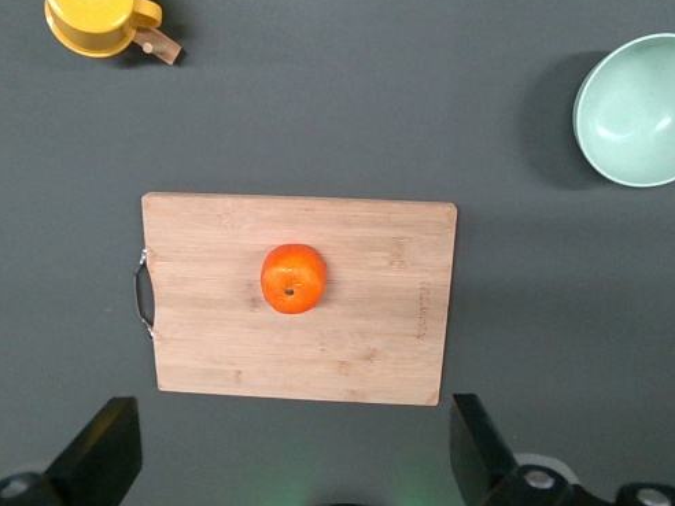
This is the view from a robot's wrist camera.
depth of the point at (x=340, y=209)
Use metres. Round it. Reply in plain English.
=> Roughly 0.55 metres from the viewpoint.
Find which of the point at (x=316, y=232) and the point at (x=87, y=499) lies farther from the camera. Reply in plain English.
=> The point at (x=316, y=232) is more distant.
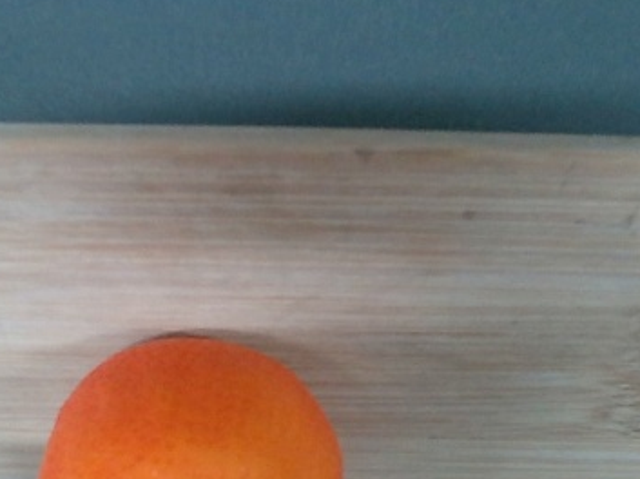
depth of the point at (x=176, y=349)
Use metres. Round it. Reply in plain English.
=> Roughly 0.15 metres from the viewpoint.
